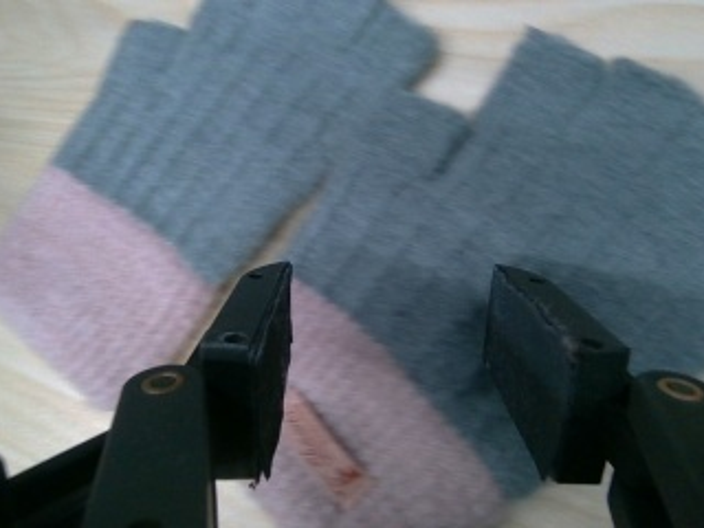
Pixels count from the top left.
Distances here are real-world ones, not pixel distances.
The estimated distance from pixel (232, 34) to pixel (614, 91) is 12 centimeters.
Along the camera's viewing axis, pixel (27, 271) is 16 centimeters out.
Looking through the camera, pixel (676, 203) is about 12 centimeters away.
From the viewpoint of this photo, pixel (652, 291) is 12 centimeters away.
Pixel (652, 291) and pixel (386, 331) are 7 centimeters apart.
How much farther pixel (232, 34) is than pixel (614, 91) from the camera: 4 centimeters.
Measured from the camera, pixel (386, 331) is 13 centimeters away.
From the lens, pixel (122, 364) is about 14 centimeters away.
